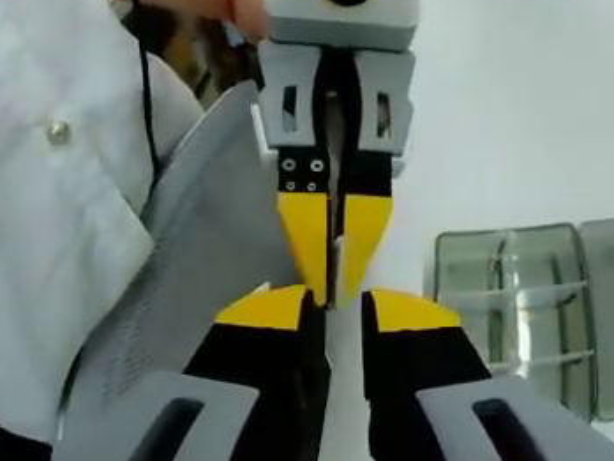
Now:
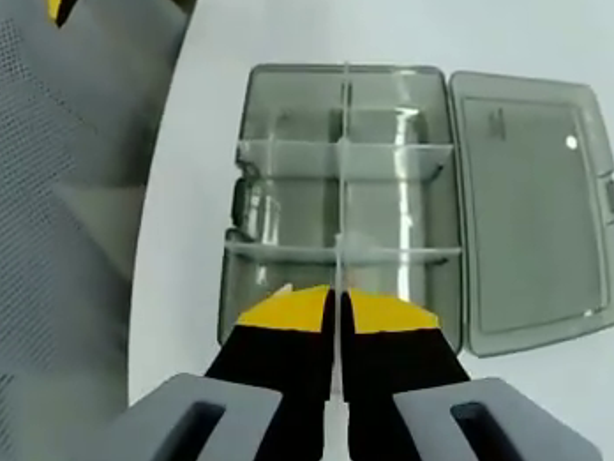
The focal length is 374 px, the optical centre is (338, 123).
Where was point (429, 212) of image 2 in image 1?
[564, 326]
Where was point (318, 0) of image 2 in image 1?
[461, 163]
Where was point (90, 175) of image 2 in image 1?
hidden
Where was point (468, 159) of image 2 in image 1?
[593, 285]
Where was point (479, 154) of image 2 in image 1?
[599, 282]
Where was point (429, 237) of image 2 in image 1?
[564, 344]
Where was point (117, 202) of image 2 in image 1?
hidden
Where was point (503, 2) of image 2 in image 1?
[604, 144]
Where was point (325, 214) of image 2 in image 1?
[488, 339]
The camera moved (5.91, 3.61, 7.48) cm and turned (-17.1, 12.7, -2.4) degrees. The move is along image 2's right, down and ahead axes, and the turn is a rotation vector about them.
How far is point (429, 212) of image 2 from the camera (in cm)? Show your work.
Match in image 1: (564, 326)
Lens distortion: too large to triangulate
Depth by eye ≈ 21.6 cm
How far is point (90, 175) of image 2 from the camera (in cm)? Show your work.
Match in image 1: hidden, so can't triangulate
Depth by eye ≈ 22.5 cm
